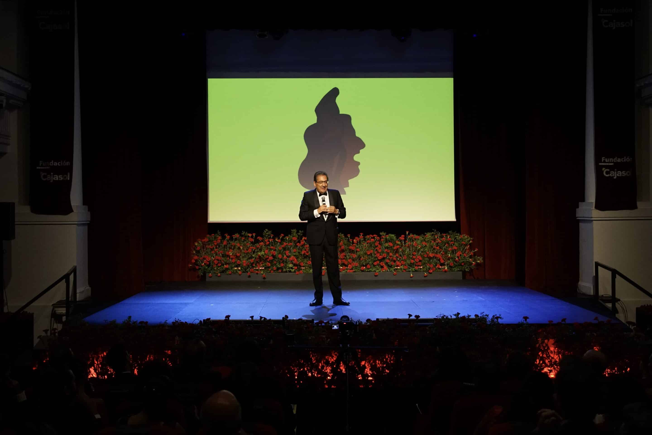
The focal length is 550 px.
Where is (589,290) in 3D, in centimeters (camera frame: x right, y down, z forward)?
(382, 105, 800)

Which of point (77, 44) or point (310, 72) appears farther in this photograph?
point (310, 72)

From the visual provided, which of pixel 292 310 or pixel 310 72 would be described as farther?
pixel 310 72

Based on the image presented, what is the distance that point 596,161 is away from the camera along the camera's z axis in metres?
7.64

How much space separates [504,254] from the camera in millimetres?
9930

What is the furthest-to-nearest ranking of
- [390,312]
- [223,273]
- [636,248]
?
[223,273], [636,248], [390,312]

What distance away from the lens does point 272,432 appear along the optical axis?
2232mm

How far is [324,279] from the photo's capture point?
31.2 ft

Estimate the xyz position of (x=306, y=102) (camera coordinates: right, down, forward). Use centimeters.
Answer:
(-36, -208, 999)

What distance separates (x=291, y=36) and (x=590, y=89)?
507 cm

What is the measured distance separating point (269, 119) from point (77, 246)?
12.9 feet

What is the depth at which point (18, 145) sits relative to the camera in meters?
7.69

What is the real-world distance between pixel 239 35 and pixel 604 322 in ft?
25.1

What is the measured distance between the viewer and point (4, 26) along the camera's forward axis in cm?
739

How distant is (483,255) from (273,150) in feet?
13.8

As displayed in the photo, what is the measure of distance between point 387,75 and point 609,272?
4945mm

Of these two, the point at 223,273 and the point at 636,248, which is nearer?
the point at 636,248

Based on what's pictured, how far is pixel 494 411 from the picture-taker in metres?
2.26

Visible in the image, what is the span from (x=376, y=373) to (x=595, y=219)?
5.47m

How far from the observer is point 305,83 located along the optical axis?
9992 mm

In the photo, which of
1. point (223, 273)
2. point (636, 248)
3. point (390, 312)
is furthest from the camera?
point (223, 273)

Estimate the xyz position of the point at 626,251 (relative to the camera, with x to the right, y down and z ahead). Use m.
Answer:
(4.29, 0.48, 7.87)

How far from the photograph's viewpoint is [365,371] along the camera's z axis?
3791 mm
